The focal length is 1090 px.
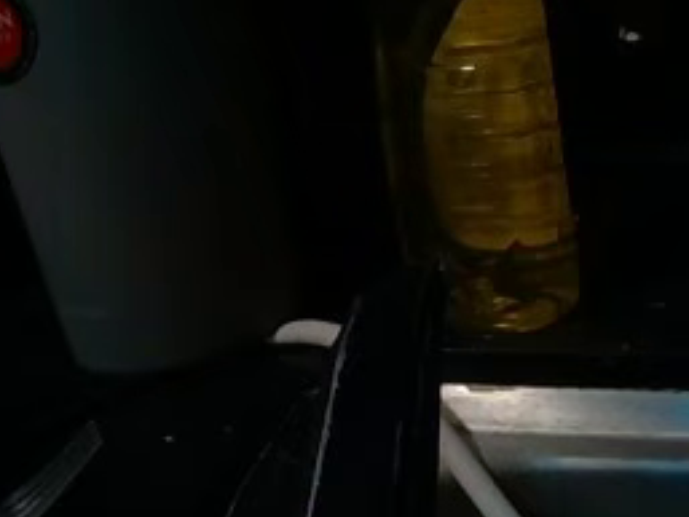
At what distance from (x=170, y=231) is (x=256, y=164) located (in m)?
0.046

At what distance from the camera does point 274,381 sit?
18.05 inches

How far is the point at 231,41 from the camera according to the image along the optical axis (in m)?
0.448

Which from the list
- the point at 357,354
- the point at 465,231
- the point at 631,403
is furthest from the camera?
the point at 465,231

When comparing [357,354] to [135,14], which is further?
[135,14]

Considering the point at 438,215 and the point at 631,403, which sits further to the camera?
the point at 438,215

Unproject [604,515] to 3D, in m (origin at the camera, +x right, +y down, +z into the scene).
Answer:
(0.099, 0.097, 0.411)

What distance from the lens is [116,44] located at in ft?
1.393

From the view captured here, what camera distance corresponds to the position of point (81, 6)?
1.372 feet

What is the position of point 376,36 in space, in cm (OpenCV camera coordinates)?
(1.4, -9.4, 44.8)

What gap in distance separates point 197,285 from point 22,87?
105mm

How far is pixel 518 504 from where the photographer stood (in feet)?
1.391

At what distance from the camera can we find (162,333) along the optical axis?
1.533 feet

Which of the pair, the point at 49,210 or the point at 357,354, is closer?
the point at 357,354

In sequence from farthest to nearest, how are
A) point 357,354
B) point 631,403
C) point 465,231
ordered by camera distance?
point 465,231
point 631,403
point 357,354

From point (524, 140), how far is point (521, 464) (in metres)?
0.129

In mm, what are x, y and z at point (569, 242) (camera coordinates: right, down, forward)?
(95, -7, 446)

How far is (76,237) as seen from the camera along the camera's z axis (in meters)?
0.462

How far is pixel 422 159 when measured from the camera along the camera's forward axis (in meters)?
0.465

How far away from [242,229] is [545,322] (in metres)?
0.135

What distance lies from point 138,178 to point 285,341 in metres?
0.095

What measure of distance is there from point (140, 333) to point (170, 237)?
0.044 metres

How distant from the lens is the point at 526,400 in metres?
0.434
